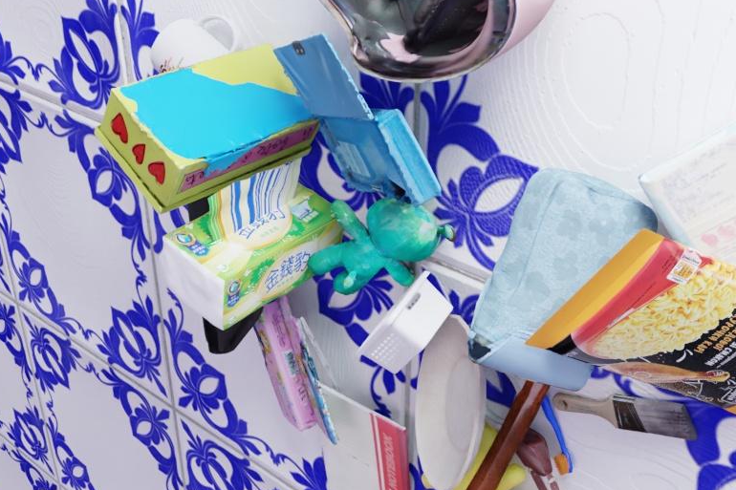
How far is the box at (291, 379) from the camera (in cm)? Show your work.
Edges: (280, 297), (332, 443)
Real span across the view: about 20.1 cm
Apparent span = sqrt((332 - 280)^2 + (443 - 297)^2) = 155 px
Focal length: about 880 px
Distance = focal length * real span / apparent span = 880 * 20.1 / 155 = 114.1 cm
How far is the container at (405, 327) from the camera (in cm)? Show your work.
Edges: (434, 275), (362, 357)
Real span across the view: about 11.9 cm
Apparent span = sqrt((434 - 362)^2 + (357 - 275)^2) = 109 px
Distance = focal length * real span / apparent span = 880 * 11.9 / 109 = 96.1 cm
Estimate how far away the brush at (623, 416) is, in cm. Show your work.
Edges: (552, 400), (693, 424)
Real span across the view: about 14.1 cm
Apparent span = sqrt((693 - 552)^2 + (424 - 400)^2) = 143 px
Distance = focal length * real span / apparent span = 880 * 14.1 / 143 = 86.8 cm
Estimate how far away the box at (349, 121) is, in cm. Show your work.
Edges: (319, 34), (415, 204)
Real span across the view: about 18.8 cm
Apparent span = sqrt((415 - 319)^2 + (204 - 34)^2) = 195 px
Distance = focal length * real span / apparent span = 880 * 18.8 / 195 = 84.8 cm
